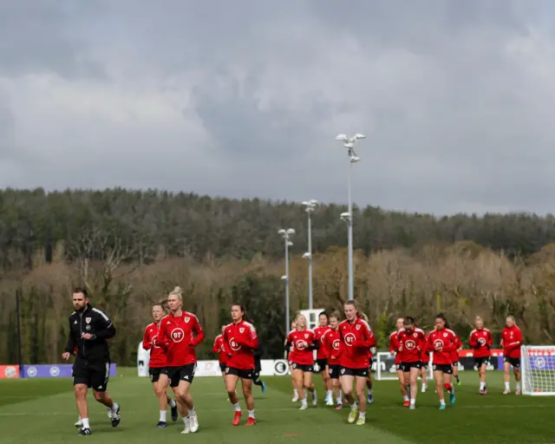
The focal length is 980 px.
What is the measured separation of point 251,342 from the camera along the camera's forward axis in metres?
16.9

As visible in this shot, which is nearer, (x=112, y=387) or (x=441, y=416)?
(x=441, y=416)

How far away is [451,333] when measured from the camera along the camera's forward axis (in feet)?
77.7

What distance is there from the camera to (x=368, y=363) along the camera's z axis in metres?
16.9

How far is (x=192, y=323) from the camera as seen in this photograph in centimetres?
1599

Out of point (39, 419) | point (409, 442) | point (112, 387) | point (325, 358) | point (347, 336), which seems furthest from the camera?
point (112, 387)

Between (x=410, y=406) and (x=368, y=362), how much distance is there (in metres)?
5.26

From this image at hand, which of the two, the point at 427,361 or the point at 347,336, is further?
the point at 427,361

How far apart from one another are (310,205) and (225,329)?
1682 inches

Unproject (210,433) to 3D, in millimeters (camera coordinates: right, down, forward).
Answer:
(-1080, 3395, 15742)

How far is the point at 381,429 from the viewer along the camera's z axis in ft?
53.3

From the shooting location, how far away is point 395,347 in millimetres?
22109

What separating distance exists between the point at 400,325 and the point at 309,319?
3723 centimetres

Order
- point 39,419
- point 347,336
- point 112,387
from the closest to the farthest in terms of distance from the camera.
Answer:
point 347,336
point 39,419
point 112,387

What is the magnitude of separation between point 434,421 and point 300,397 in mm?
4962

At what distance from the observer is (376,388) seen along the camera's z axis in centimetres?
3288

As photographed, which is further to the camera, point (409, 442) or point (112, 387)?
point (112, 387)

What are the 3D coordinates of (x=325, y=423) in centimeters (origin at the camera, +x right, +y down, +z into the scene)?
(86, 361, 1753)

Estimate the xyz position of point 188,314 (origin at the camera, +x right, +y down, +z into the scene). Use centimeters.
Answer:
(-144, 150, 1588)

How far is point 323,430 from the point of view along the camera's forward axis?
52.5 feet

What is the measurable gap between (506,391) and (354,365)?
13.3 meters

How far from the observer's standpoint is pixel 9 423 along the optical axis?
19.1 meters

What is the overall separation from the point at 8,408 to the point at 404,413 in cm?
1079
